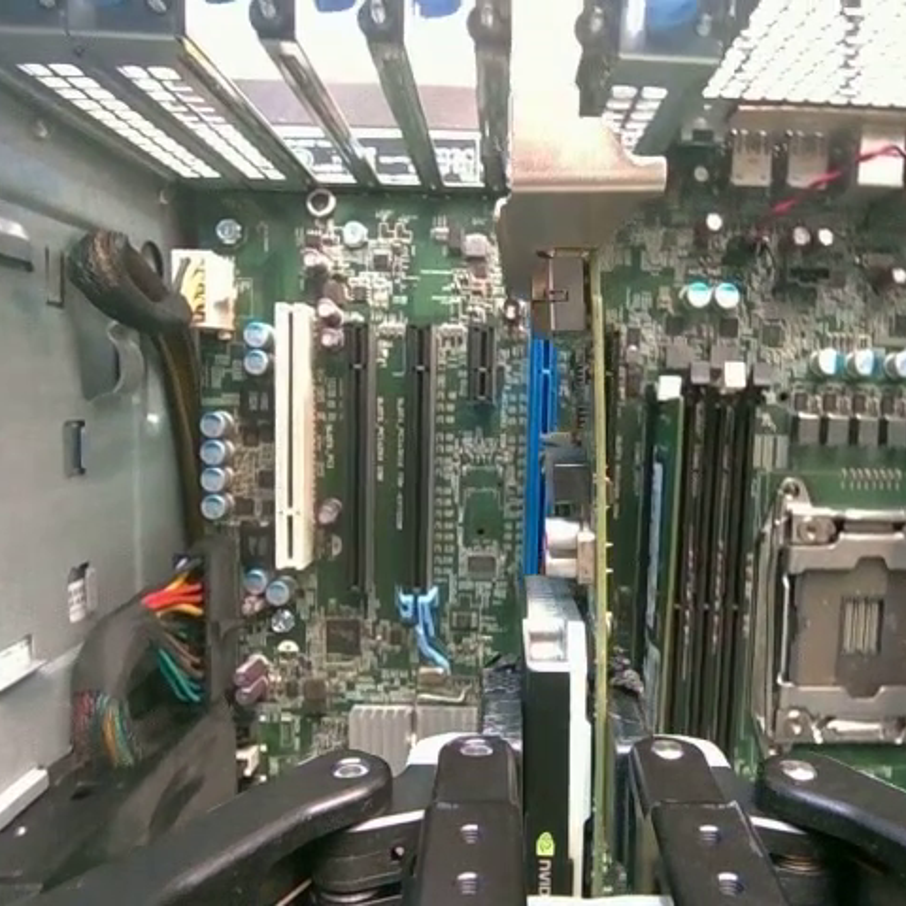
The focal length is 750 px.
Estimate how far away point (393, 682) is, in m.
0.261
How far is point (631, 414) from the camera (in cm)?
25.4
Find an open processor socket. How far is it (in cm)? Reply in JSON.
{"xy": [857, 612], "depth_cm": 26.1}
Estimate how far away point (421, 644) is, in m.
0.245
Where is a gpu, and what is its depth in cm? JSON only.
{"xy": [563, 737], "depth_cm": 12.6}
